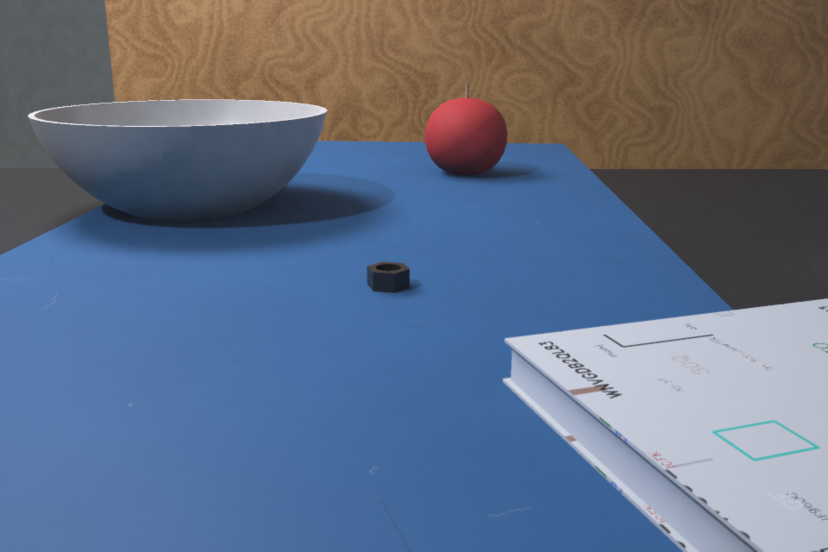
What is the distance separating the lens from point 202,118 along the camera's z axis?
550 millimetres

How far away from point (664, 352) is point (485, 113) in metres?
0.371

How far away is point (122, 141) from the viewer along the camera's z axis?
39.7 centimetres

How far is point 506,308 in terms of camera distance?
1.024 feet

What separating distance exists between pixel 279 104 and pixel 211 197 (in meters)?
0.129

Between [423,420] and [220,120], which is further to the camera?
[220,120]

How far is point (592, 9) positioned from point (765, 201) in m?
0.506

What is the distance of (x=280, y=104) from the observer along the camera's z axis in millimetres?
537

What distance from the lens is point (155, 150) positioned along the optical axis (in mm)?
400

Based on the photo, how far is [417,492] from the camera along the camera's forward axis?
0.187m

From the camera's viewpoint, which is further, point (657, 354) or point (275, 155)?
point (275, 155)

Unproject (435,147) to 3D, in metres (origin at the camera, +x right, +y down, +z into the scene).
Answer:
(0.016, -0.094, 0.583)

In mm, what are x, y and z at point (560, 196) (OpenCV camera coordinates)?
(97, -53, 529)

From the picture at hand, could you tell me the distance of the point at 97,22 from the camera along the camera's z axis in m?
3.698

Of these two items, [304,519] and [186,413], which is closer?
[304,519]

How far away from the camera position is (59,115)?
48.4cm

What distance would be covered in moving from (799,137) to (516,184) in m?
0.610
